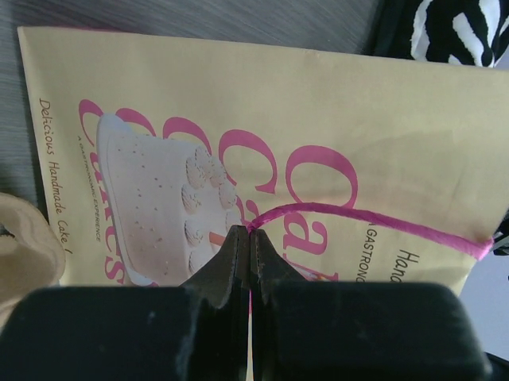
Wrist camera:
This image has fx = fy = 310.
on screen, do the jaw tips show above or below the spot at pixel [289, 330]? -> above
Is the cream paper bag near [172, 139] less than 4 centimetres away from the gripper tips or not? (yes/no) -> no
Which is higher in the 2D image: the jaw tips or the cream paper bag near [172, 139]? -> the cream paper bag near [172, 139]
